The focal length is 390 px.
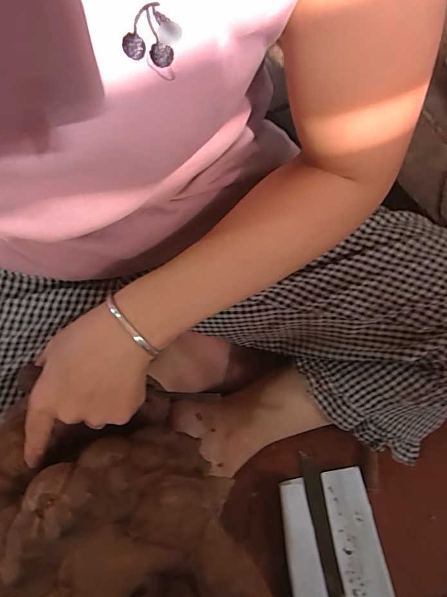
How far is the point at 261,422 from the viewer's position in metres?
0.455

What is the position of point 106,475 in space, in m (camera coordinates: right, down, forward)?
(-0.091, 0.138, 0.297)

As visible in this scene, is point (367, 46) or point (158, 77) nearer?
point (158, 77)

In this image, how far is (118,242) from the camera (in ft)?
1.066

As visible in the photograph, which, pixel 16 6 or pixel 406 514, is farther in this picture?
pixel 406 514

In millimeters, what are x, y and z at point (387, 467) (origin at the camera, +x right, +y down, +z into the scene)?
(213, 220, 488)

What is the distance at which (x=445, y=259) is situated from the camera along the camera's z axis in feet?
1.210

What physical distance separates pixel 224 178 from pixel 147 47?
178mm

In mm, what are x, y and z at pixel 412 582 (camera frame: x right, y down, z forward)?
(228, 343, 440)

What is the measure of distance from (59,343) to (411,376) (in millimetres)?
332

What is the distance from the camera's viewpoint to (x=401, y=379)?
398 millimetres

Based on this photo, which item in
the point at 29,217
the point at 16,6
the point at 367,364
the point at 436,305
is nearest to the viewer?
the point at 16,6

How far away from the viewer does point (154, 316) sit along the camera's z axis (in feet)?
0.914

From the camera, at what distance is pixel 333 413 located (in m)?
0.420

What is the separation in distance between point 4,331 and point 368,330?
352 millimetres

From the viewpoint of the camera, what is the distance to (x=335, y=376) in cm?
42.4

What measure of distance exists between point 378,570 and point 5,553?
413 millimetres

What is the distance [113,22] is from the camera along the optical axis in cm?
16.2

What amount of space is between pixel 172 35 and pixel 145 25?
0.034 feet

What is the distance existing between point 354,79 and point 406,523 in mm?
500

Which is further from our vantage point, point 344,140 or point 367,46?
point 344,140

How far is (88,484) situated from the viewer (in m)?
0.289

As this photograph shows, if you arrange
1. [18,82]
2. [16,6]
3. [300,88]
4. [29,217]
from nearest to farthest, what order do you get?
[16,6], [18,82], [300,88], [29,217]
